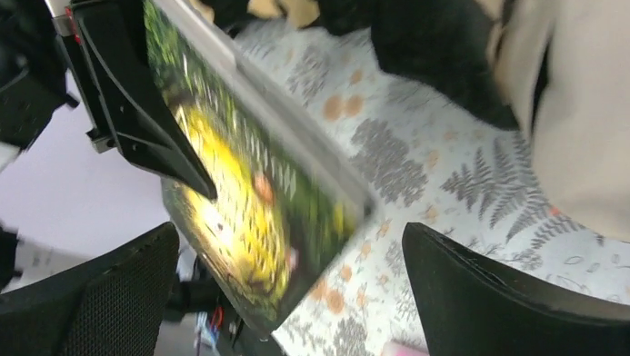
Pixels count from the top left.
From where this photo was taken, how far away is the spot at (214, 297)?
26.6in
Tell me which of the spot at (20, 309) and the spot at (377, 291) is more distant from the lens.
the spot at (377, 291)
Estimate depth: the spot at (350, 257).
19.0in
Is the spot at (87, 277) or the spot at (374, 97) the nearer one?
the spot at (87, 277)
